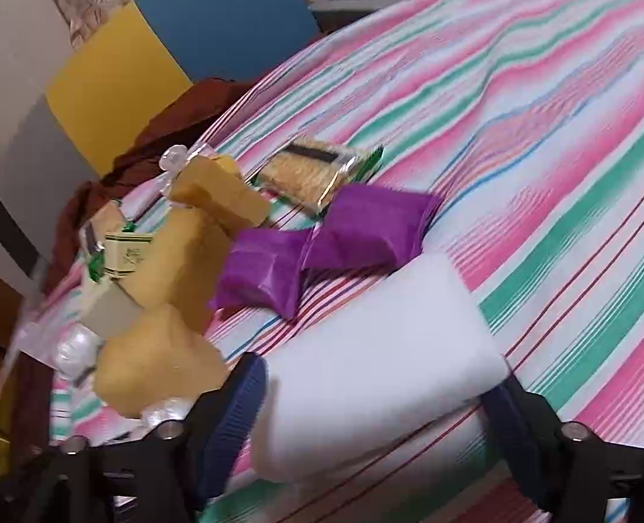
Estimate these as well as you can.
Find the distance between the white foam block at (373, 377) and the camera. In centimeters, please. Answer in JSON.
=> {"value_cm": 10.7}
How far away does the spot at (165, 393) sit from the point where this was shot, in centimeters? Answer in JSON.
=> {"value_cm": 15.3}
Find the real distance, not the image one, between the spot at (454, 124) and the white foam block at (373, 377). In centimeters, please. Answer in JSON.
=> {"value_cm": 18.0}
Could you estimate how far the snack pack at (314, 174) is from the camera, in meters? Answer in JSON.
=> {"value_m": 0.228}
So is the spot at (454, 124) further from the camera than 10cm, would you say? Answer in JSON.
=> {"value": true}
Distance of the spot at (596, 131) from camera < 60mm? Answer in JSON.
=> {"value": false}
